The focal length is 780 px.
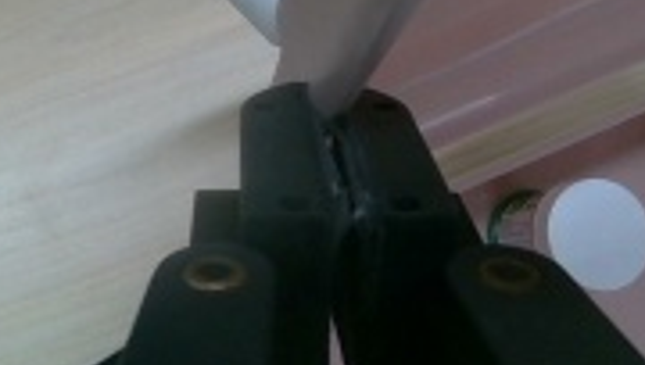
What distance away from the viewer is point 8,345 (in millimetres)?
302

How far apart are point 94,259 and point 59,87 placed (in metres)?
0.07

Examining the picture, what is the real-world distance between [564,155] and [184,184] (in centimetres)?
16.5

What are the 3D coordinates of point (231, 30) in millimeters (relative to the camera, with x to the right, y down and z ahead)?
(-40, -66, 333)

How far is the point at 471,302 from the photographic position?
7.2 cm

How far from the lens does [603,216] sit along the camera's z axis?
0.965 ft

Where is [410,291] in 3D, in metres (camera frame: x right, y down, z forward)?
(0.009, 0.011, 0.083)

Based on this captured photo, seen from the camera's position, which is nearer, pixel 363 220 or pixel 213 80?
pixel 363 220

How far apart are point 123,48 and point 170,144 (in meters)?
0.05

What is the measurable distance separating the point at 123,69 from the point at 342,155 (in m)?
0.24

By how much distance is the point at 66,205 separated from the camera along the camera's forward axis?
12.27 inches

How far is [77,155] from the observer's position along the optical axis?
314 mm

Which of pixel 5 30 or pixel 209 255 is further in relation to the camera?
pixel 5 30

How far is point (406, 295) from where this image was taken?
0.08 meters

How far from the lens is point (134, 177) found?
12.53 inches

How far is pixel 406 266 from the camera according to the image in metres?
0.08

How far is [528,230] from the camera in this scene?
0.32m

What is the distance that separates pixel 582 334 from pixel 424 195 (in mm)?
23

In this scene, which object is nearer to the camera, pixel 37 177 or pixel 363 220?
pixel 363 220

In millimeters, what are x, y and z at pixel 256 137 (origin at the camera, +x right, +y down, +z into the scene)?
(-8, -6, 95)
